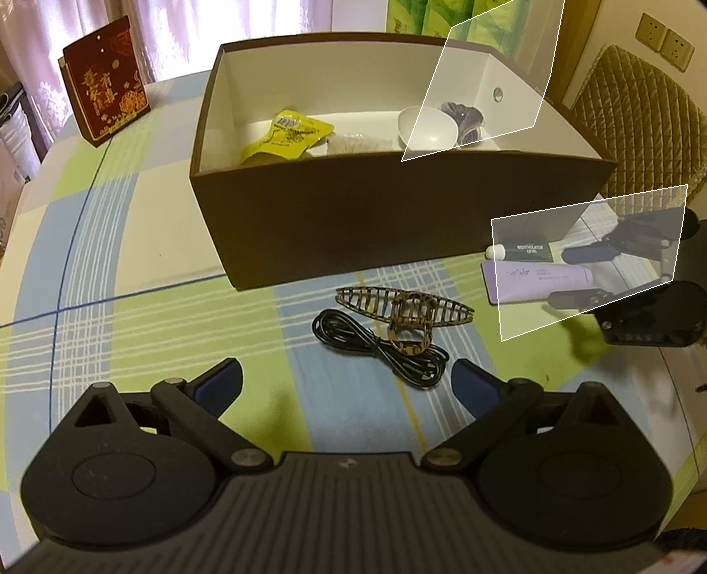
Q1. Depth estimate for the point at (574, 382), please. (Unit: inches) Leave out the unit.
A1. 9

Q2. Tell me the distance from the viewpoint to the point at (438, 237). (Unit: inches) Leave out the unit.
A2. 10

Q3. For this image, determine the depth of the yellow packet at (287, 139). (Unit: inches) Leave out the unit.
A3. 13

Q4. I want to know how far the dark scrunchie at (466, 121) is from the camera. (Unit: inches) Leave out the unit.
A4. 14

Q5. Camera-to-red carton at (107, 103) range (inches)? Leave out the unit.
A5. 12

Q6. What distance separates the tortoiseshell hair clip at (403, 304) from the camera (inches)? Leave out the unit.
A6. 9

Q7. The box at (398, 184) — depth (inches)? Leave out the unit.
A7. 8

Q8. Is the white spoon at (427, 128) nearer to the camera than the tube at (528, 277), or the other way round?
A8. tube

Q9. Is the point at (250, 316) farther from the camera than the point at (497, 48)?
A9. No.

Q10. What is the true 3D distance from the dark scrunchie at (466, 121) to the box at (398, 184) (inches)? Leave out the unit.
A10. 9

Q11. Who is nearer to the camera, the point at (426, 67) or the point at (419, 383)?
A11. point at (419, 383)

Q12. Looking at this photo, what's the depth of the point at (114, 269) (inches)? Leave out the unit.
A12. 10

